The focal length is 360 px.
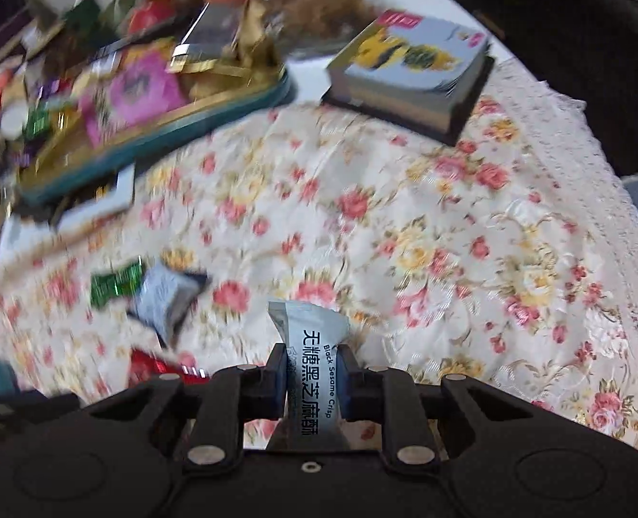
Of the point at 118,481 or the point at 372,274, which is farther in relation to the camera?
the point at 372,274

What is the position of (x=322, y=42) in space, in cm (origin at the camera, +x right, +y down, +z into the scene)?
(0.4, -22.7, 32.7)

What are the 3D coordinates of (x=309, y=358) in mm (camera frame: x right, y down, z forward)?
(-3, 35, 122)

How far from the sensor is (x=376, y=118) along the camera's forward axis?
0.28 meters

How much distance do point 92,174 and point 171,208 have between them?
0.318 ft

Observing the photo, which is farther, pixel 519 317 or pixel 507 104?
pixel 507 104

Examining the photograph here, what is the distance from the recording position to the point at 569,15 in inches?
17.19

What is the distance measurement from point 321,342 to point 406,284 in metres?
0.11

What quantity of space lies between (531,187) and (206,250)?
0.807 feet

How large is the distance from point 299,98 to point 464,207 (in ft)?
0.60

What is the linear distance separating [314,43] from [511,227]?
26.9cm

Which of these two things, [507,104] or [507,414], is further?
[507,104]

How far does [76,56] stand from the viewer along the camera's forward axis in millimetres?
349

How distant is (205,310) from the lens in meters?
0.23

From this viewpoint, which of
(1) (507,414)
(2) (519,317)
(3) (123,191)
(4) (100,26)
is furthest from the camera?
(4) (100,26)

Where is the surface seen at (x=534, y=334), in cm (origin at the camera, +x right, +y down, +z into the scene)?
(13.5, 4.6, 19.1)

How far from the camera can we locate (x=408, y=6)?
1.201ft

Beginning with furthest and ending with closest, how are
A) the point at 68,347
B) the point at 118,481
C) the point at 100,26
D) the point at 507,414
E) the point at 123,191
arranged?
1. the point at 100,26
2. the point at 123,191
3. the point at 68,347
4. the point at 507,414
5. the point at 118,481

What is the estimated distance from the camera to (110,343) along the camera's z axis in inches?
9.51

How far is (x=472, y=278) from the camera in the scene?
21.4 cm

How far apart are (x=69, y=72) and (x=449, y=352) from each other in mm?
501

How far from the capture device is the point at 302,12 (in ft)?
0.98

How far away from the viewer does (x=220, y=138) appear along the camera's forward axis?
277 mm
